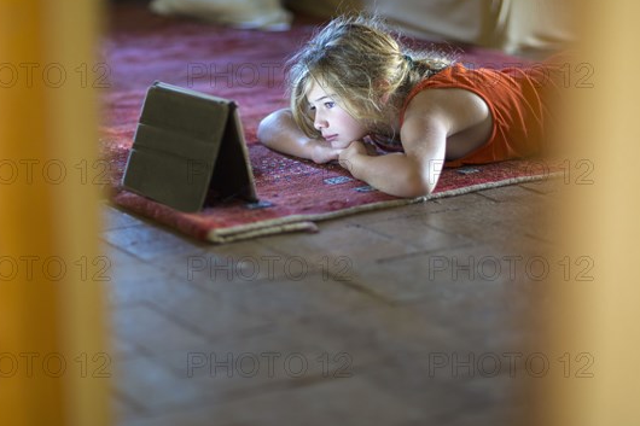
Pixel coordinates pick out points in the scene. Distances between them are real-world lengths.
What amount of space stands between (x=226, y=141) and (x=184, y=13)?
2540 millimetres

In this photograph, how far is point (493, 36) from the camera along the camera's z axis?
3.96 metres

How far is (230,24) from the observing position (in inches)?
175

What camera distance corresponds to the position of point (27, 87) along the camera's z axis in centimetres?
85

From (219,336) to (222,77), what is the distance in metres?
1.94

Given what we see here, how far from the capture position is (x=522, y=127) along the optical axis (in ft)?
8.51

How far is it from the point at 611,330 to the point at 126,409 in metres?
0.68

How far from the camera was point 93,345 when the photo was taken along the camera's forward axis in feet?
3.02

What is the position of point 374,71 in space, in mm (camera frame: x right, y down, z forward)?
(112, -289, 2427)

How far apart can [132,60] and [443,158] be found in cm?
177

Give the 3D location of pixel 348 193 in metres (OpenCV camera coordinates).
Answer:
(0.06, -0.04, 2.33)

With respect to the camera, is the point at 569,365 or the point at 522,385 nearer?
the point at 569,365

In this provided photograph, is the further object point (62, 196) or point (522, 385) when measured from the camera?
point (522, 385)

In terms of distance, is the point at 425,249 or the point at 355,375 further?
the point at 425,249

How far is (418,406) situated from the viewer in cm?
148

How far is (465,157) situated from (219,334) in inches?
40.4

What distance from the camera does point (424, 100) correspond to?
2.41m

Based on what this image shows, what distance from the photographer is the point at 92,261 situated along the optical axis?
899mm

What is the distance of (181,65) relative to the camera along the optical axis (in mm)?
3742

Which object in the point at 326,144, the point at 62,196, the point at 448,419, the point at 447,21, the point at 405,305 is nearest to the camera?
the point at 62,196

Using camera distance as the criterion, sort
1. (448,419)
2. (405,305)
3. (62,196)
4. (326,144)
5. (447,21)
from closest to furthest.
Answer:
(62,196), (448,419), (405,305), (326,144), (447,21)

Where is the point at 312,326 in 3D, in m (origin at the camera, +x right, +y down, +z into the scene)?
(-0.01, 0.17, 1.75)

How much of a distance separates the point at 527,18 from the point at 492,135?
5.00 ft
